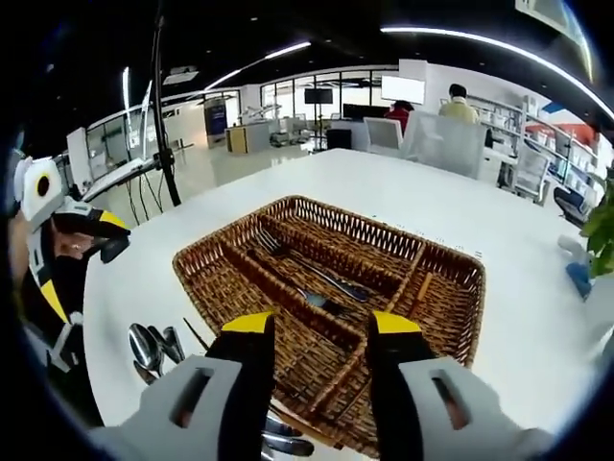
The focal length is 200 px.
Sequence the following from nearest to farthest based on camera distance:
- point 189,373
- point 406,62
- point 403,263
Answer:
point 189,373, point 403,263, point 406,62

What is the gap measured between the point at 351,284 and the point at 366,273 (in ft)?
0.10

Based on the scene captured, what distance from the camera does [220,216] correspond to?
0.43 metres

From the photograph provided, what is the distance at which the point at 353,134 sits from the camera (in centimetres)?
369.4

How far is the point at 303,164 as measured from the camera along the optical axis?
76.4 cm

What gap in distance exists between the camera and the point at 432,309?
20.4cm

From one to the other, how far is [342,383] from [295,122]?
5554 mm

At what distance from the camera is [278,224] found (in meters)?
0.31

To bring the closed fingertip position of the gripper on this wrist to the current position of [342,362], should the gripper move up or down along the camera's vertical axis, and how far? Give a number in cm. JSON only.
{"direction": "down", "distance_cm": 7.8}

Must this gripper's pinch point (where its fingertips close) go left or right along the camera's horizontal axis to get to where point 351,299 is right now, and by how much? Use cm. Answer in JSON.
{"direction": "right", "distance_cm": 3.0}

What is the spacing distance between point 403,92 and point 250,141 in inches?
135.49

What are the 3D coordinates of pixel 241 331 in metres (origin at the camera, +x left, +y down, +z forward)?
(0.037, 0.052, 0.083)

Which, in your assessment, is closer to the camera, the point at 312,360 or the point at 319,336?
the point at 312,360

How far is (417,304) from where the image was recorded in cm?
20.9

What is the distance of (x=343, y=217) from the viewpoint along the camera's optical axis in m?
0.33

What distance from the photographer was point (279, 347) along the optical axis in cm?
17.8

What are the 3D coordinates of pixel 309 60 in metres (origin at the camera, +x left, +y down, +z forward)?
(0.208, -4.217, 3.975)

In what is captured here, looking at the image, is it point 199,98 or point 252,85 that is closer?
point 199,98

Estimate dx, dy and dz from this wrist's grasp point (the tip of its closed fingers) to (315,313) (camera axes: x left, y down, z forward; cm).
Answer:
(1.3, 2.9, 5.1)

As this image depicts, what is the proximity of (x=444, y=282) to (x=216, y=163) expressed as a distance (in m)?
4.64

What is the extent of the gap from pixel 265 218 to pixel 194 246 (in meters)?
0.12

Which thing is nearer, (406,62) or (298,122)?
(406,62)

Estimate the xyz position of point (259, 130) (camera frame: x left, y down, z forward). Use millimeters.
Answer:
(1367, -2214, 4305)

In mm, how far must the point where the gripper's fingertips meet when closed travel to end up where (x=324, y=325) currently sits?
66

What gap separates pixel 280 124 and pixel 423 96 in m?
3.85

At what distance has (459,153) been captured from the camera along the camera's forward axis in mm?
740

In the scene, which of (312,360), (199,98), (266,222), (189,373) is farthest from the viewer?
(199,98)
